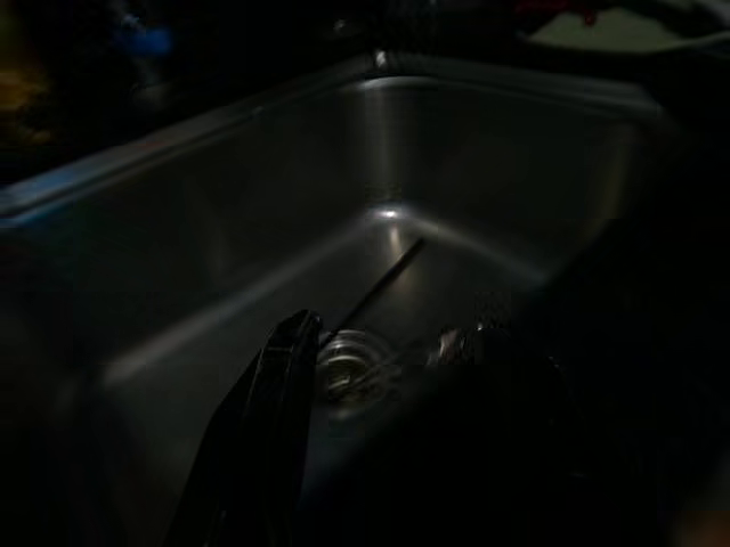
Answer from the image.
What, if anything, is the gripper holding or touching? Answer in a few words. Too dark to tell for sure
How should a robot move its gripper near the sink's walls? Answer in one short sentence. It should move slowly and gently so it doesn't scratch or bang into the metal.
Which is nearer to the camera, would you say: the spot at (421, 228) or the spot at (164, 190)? Closer: the spot at (164, 190)
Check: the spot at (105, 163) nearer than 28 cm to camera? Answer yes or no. No.
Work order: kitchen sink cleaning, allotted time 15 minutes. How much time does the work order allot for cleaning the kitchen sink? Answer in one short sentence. The work order allots 15 minutes.
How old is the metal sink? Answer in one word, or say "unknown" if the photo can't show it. Unknown
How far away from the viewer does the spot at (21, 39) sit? 39.3 cm, roughly.
